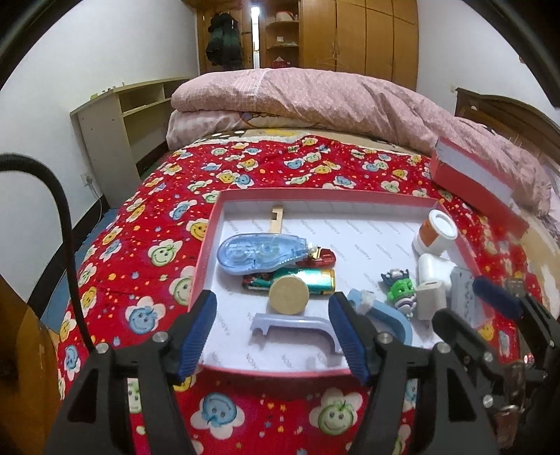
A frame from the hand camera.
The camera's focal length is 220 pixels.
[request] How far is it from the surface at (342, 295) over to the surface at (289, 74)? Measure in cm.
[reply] 79.5 centimeters
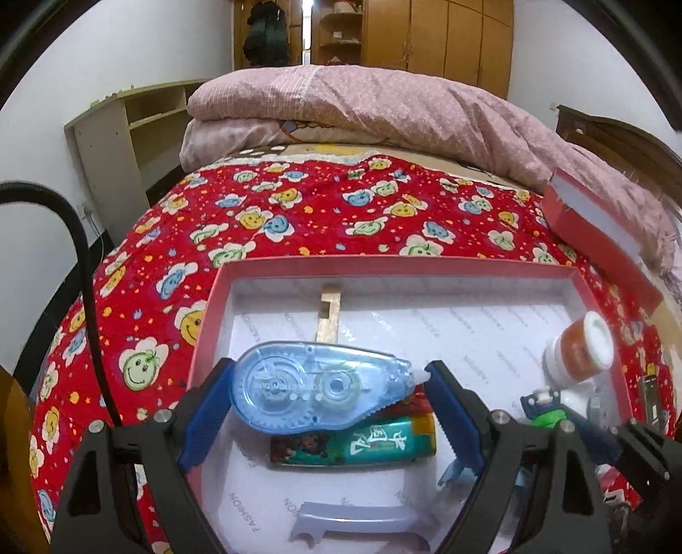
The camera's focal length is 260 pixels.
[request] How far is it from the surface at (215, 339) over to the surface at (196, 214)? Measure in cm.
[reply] 20.1 centimeters
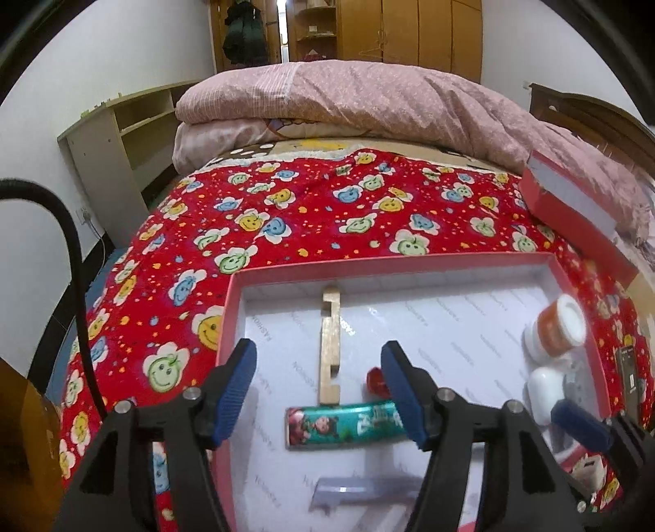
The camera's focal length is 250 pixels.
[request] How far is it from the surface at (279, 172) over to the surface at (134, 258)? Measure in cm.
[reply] 23.7 centimeters
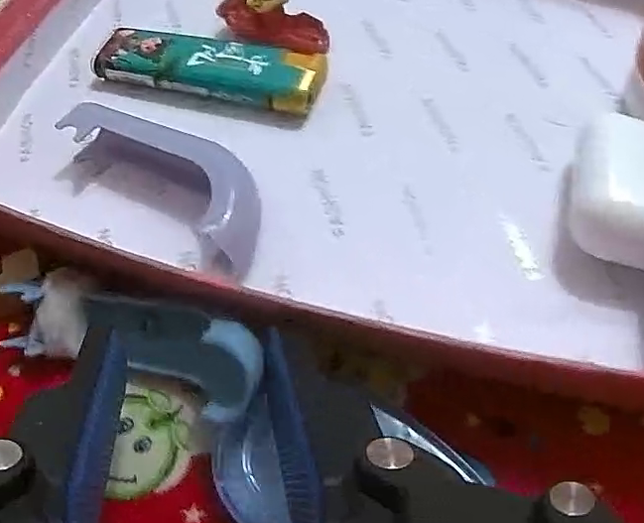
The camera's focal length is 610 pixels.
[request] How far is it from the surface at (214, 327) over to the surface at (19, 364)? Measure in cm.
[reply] 6.3 centimeters
